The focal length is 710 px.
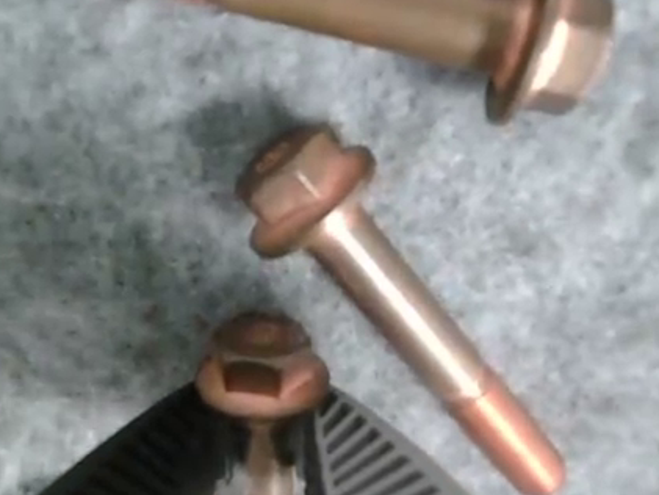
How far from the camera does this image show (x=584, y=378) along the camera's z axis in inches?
4.31

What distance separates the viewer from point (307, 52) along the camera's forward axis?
0.09 metres

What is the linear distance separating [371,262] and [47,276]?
46 millimetres

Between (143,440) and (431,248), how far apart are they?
1.95 inches

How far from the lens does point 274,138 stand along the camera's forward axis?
92 mm

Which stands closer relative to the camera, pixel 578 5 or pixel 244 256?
pixel 578 5

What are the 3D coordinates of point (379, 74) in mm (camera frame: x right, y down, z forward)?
(6, -21, 89)

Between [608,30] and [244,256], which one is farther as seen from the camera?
[244,256]

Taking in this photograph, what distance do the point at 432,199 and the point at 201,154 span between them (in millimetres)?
31

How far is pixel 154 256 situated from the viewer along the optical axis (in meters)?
0.10

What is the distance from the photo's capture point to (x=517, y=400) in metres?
0.11

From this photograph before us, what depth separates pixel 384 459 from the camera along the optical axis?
0.10 metres

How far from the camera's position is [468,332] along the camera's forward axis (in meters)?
0.10

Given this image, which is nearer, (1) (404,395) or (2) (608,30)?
(2) (608,30)

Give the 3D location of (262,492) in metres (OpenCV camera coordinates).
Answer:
(-0.011, 0.039, 0.112)

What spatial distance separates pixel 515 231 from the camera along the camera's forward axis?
99 mm

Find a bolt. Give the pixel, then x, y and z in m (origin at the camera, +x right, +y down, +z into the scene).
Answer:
(263, 368), at (-0.010, 0.018, 0.102)
